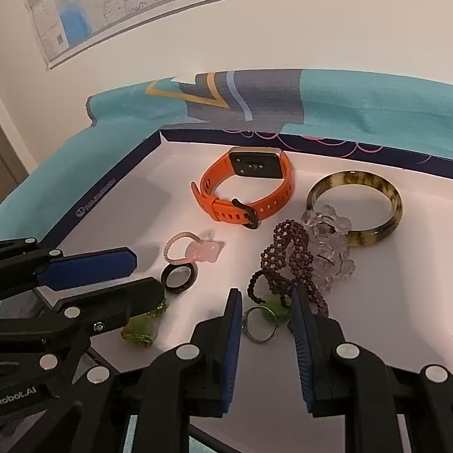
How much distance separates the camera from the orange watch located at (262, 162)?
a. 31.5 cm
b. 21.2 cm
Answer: b.
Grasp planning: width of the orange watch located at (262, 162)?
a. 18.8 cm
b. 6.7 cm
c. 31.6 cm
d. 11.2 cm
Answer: b.
